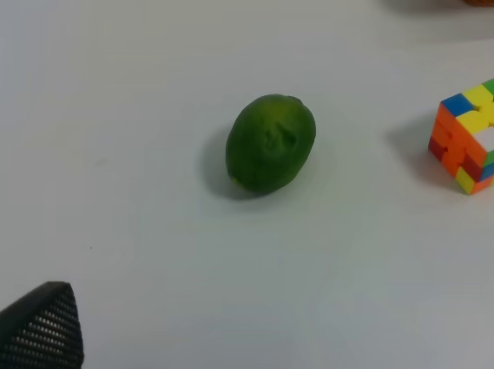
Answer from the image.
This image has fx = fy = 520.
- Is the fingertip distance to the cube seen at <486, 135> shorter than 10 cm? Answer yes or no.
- no
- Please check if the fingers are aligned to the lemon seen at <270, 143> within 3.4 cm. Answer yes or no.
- yes
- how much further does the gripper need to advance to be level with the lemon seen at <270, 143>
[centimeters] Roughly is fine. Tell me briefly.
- The approach depth from the fingertips to the lemon seen at <270, 143> is about 21 cm.
